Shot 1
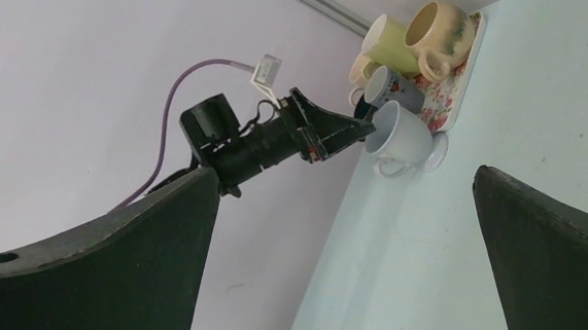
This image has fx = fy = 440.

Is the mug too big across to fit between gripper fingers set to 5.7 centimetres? yes
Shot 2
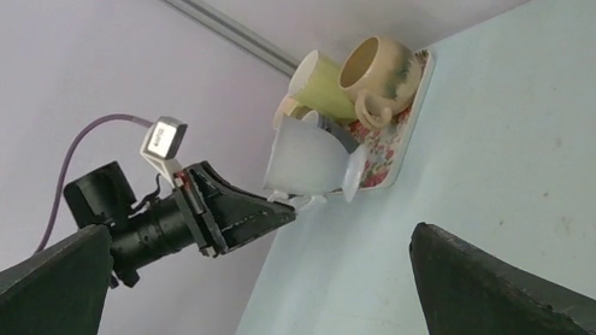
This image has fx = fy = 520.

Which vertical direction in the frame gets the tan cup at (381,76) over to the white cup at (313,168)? down
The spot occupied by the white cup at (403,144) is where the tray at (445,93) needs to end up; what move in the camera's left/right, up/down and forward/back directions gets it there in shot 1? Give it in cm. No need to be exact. left by 8 centimetres; down by 8 centimetres; back by 8 centimetres
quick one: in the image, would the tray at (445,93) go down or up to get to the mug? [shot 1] up
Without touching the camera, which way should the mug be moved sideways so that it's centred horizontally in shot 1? left
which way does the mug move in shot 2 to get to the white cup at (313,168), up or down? down
